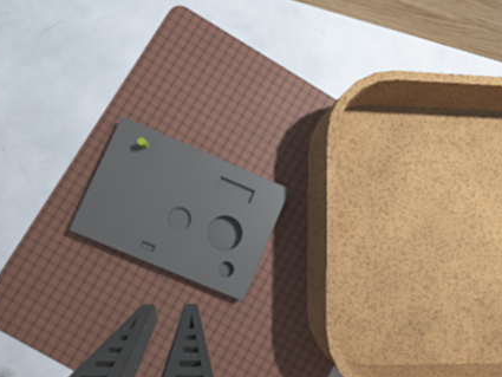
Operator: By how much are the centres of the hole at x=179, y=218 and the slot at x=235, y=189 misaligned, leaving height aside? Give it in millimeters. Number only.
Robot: 59
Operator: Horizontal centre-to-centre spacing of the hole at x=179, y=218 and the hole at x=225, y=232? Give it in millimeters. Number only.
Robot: 45
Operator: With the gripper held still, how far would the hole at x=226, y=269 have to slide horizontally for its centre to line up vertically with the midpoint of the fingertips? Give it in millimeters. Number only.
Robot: 21
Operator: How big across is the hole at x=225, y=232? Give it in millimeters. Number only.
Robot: 33
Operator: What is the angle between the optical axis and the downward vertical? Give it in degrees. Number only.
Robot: 10
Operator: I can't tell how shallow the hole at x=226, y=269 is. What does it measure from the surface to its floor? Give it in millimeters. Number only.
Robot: 8
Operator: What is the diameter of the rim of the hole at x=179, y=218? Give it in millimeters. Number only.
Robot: 22
